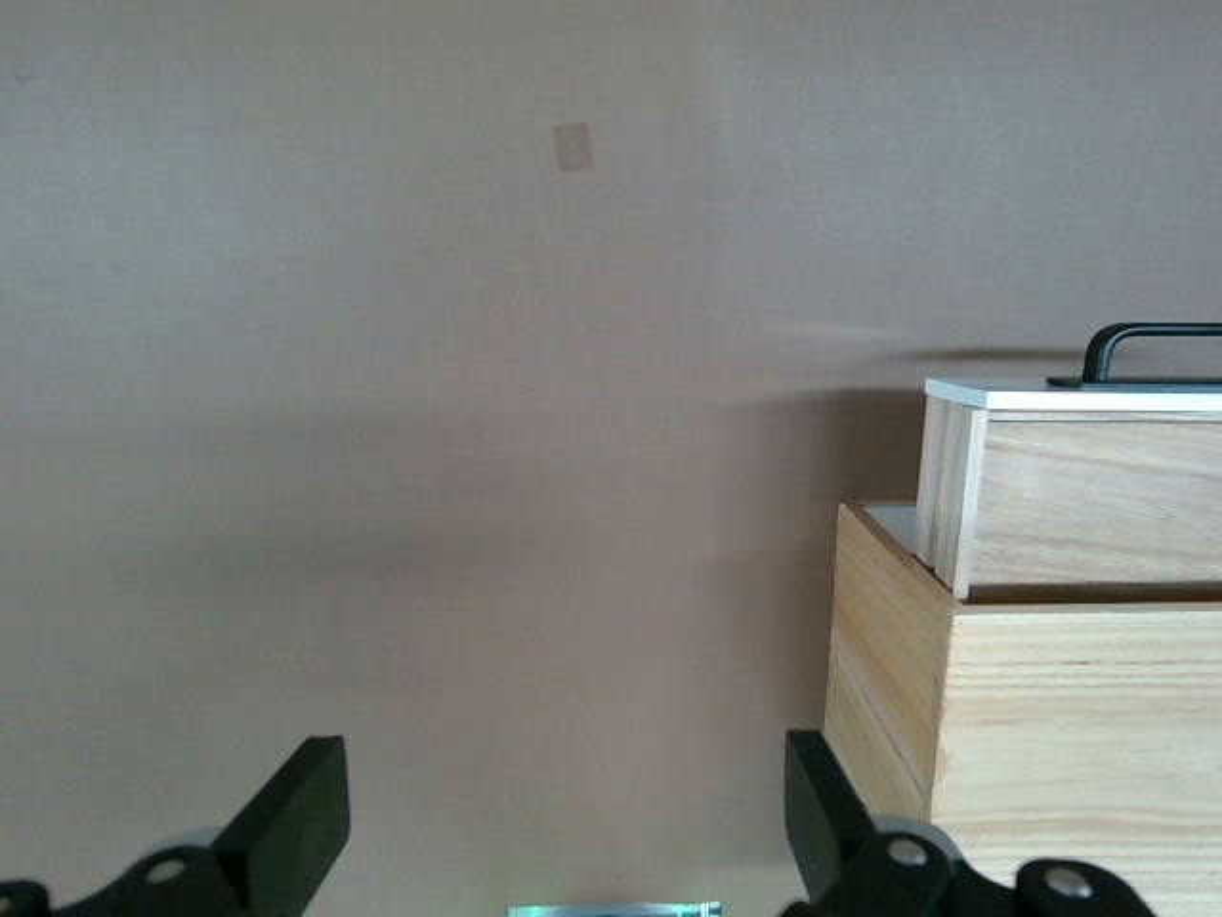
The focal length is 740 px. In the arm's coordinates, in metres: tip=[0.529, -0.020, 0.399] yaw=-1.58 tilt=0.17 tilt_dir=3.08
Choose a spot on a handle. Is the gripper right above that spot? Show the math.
Handle: pixel (1096, 363)
Going straight down, the gripper lands at: (607, 414)
Offset right in the picture ≈ 0.293 m
Offset up in the picture ≈ 0.047 m
Picture right, in the arm's axes = (cos(yaw), sin(yaw)) = (cos(-1.58), sin(-1.58)) = (-0.009, -1.000)
Picture up, in the arm's axes = (-sin(yaw), cos(yaw)) = (1.000, -0.009)
Move = offset right × picture right + offset up × picture up = 0.293 × (-0.009, -1.000) + 0.047 × (1.000, -0.009) = (0.044, -0.293) m
New position = tip + move = (0.529, -0.020) + (0.044, -0.293) = (0.573, -0.313) m
Distance to move = √(0.044² + (-0.293)²) = 0.296 m
Lined up (within 0.02 m)? 0.296 ≥ 0.02, so no
